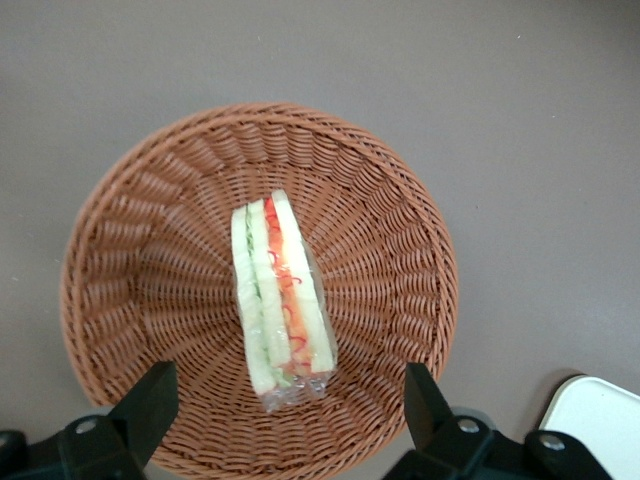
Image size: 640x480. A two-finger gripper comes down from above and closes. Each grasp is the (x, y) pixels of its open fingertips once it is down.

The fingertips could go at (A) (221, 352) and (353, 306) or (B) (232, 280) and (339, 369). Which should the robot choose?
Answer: A

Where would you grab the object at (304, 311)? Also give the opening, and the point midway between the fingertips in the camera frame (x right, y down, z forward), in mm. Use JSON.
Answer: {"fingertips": [[229, 326], [334, 291]], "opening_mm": 70, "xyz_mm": [-26, 40, 246]}

